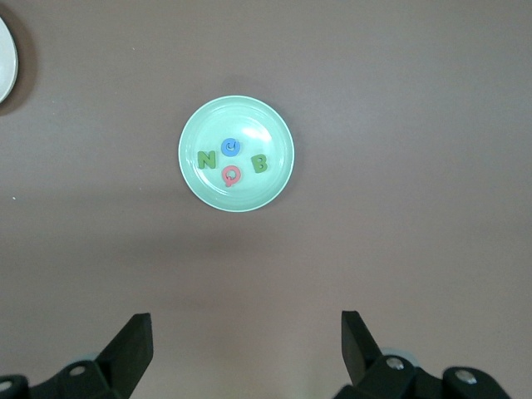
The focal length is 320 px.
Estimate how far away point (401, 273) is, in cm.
60.9
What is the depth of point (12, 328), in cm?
63.4
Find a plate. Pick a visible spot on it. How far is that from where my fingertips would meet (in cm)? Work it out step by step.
Where the fingertips would meet: at (246, 317), depth ≈ 16.4 cm
Plate: at (235, 150), depth ≈ 56.9 cm
Forward = object depth − fingertip depth = 56.9 − 16.4 = 40.5 cm
Right of the fingertips ≈ -4.6 cm
Down from the fingertips ≈ -14.9 cm
Total distance = √(forward² + right² + down²) = √(40.5² + (-4.6)² + (-14.9)²) = 43.4 cm
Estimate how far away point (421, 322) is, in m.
0.624
